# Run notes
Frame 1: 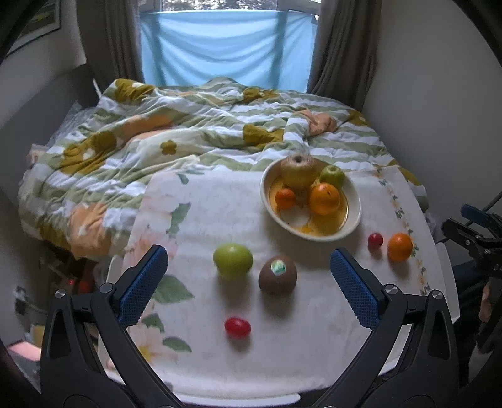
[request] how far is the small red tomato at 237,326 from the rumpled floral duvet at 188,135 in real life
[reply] roughly 0.686 m
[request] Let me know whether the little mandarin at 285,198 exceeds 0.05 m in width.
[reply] no
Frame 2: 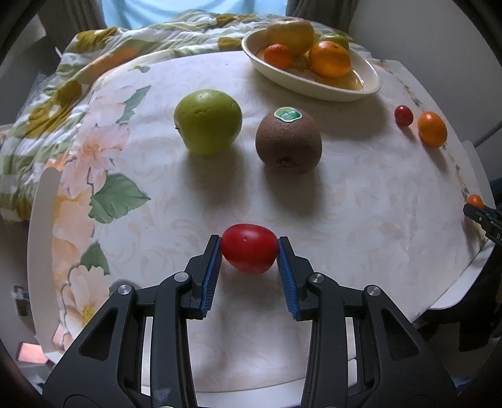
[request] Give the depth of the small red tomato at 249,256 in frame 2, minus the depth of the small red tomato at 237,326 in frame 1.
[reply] -0.103 m
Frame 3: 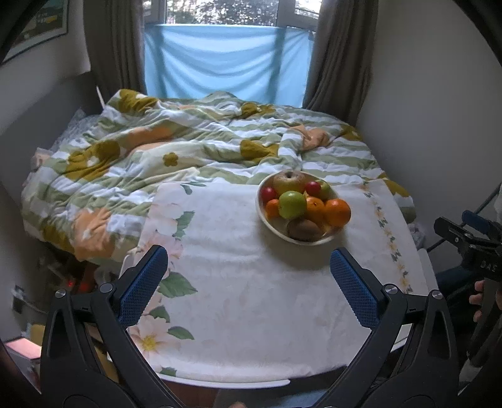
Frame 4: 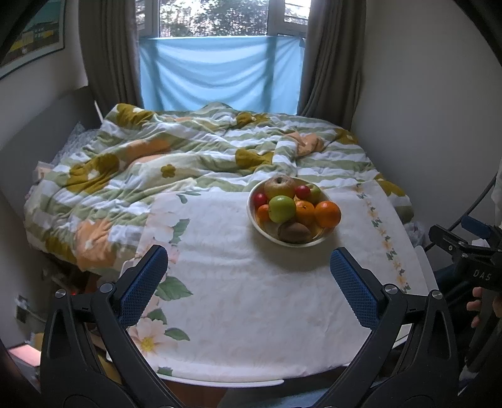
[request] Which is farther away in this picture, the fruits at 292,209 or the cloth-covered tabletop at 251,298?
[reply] the fruits
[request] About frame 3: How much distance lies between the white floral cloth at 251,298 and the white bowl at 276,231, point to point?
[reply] roughly 0.127 m
